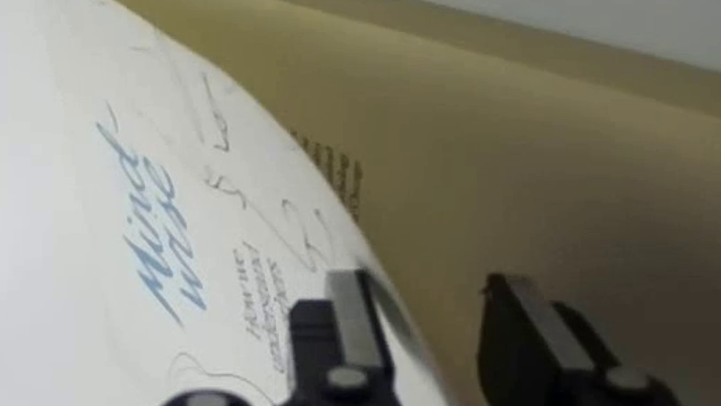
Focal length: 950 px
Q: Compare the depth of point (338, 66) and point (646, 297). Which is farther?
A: point (338, 66)
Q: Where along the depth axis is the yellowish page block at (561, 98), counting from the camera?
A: 16.8 cm
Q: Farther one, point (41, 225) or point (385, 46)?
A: point (41, 225)
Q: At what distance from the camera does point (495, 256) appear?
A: 19.1 cm
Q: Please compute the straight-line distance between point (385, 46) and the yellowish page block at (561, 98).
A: 4.1 cm
